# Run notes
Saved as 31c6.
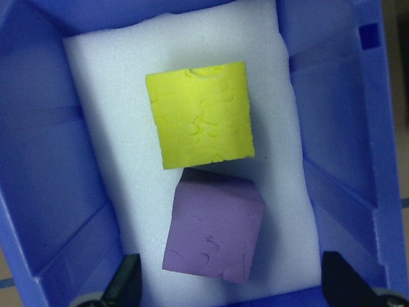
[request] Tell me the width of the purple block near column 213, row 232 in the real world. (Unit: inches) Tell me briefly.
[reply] Something like 2.3 inches.
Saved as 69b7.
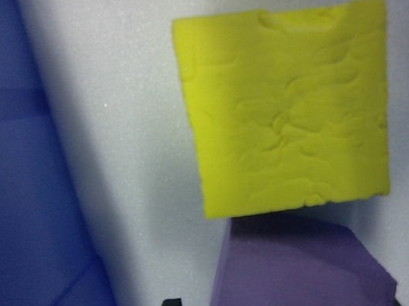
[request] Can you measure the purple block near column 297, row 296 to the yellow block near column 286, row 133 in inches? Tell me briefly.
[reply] Roughly 2.1 inches in a straight line.
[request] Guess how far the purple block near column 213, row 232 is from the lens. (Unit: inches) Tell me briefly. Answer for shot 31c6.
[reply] Roughly 7.7 inches from the viewpoint.
